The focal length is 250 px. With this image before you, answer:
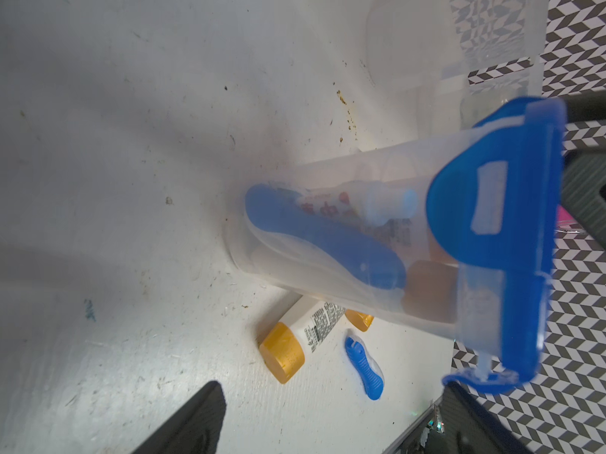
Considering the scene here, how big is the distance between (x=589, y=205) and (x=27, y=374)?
228mm

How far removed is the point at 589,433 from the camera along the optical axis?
494mm

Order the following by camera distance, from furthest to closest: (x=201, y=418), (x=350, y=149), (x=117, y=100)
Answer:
(x=350, y=149), (x=117, y=100), (x=201, y=418)

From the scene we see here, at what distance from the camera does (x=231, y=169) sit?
0.536 ft

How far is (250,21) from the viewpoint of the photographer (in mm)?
171

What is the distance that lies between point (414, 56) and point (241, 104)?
0.584 ft

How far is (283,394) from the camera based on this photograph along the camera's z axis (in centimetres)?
19.8

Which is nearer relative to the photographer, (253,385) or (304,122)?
(253,385)

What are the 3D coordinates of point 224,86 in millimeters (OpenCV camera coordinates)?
(-46, -78, 159)

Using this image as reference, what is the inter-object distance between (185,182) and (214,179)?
0.056ft

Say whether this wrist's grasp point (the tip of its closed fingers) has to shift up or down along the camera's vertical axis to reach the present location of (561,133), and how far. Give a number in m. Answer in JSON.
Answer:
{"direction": "up", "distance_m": 0.079}

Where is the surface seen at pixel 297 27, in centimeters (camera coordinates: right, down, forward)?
(-0.3, -14.1, 20.1)

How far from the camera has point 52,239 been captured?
107 millimetres

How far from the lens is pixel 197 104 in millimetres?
148

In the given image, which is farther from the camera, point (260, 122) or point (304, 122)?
point (304, 122)

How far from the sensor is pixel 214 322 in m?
0.156

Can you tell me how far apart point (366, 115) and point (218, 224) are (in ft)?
0.677

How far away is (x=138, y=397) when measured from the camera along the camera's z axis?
0.127 metres

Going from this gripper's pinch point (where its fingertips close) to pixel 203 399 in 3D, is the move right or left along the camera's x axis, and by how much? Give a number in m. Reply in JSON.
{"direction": "left", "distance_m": 0.038}

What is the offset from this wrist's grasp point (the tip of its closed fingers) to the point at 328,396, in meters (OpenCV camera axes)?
(0.020, 0.102, 0.151)

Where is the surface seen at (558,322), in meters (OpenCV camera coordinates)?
(0.624, 0.217, 0.571)

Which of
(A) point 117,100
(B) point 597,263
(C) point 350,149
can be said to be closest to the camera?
(A) point 117,100

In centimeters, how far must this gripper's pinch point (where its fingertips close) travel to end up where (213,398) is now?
3.7

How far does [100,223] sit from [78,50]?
6.6cm

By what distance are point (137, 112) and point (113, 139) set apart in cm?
1.7

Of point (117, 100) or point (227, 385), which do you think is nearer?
point (117, 100)

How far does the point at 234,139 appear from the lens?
16.4 cm
